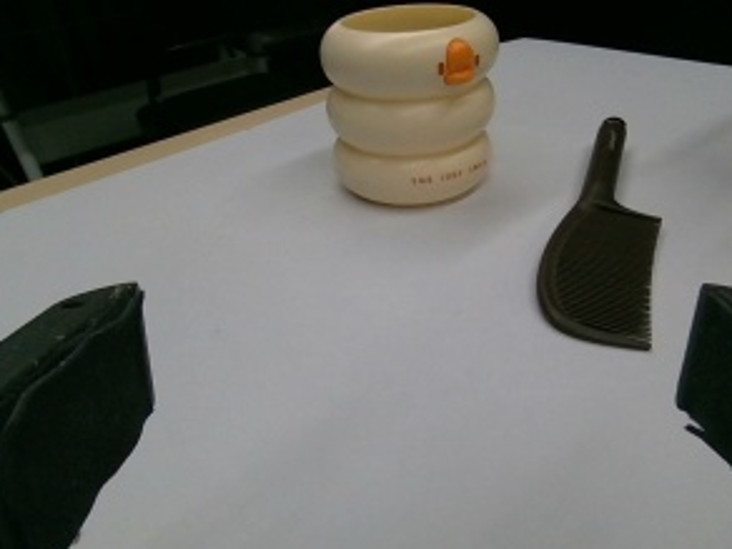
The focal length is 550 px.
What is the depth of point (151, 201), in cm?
37.0
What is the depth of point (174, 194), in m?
0.378
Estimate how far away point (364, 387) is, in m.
0.222
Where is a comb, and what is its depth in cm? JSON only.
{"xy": [600, 251], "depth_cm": 27.2}
